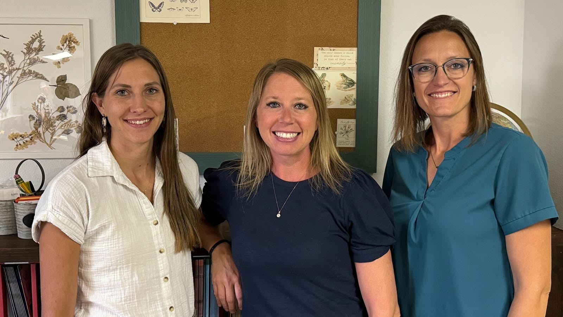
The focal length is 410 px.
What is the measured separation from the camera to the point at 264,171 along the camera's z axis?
4.47 feet

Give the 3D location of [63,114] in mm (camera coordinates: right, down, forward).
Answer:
(-1010, -204, 1877)

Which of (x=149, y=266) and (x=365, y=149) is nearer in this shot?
(x=149, y=266)

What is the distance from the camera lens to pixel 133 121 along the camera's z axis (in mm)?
1237

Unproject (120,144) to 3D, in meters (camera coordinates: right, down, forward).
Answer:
(-0.51, -0.04, 1.28)

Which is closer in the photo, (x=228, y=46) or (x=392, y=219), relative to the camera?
(x=392, y=219)

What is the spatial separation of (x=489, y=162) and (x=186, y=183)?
0.99 meters

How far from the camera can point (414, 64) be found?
136 cm

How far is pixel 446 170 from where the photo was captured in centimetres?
130

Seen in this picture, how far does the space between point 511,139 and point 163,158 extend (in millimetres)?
1093

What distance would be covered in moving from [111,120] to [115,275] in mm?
458

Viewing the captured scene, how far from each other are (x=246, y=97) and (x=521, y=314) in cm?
135

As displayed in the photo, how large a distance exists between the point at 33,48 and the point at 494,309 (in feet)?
6.87

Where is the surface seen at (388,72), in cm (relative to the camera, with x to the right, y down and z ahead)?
(52, -42, 197)

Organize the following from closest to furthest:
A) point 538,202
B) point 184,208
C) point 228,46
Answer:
point 538,202
point 184,208
point 228,46

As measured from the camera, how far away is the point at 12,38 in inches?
72.2

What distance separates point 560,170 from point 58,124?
222 cm

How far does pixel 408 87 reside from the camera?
56.2 inches

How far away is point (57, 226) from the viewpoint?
41.7 inches

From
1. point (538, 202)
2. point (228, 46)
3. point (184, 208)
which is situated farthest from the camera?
point (228, 46)

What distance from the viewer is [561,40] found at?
1.68 meters

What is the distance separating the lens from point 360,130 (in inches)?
76.8

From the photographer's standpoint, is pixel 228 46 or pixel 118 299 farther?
pixel 228 46
